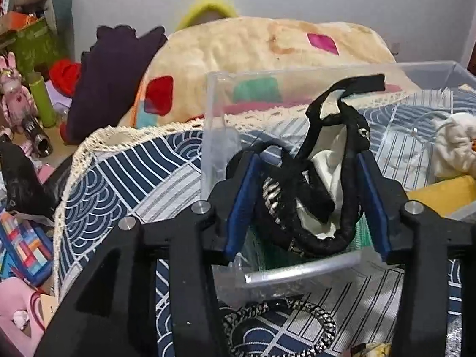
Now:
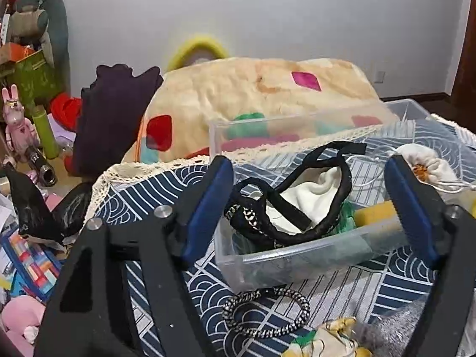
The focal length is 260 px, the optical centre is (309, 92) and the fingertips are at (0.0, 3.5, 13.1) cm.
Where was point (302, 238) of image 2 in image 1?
[334, 246]
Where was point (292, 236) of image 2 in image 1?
[321, 242]
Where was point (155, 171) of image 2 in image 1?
[144, 137]
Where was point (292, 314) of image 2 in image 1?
[311, 333]
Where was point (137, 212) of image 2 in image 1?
[117, 188]
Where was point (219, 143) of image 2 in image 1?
[221, 102]
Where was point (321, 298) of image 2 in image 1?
[349, 313]
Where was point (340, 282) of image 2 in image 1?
[373, 292]
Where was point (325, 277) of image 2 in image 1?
[354, 285]
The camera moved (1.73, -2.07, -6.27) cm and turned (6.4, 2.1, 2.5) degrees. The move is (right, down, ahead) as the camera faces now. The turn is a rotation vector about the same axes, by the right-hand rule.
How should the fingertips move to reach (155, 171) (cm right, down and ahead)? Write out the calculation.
Match in image 1: (144, 137)
Lens distortion: too large to triangulate
Depth ≈ 27.9 cm
Right of the camera ≈ -19.7 cm
Down from the camera ≈ 10.0 cm
From the fingertips = (right, down, depth) − fingertips = (-19.7, 10.0, 27.9) − (0.0, 3.5, 13.1) = (-19.7, 6.5, 14.8) cm
Is that point where the fingertips would close? no
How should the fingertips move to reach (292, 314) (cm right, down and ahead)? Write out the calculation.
Match in image 1: (311, 333)
Lens distortion: too large to triangulate
Depth ≈ 15.2 cm
Right of the camera ≈ -1.4 cm
Down from the camera ≈ 17.7 cm
From the fingertips = (right, down, depth) − fingertips = (-1.4, 17.7, 15.2) − (0.0, 3.5, 13.1) = (-1.4, 14.2, 2.1) cm
Is that point where the fingertips would close? no
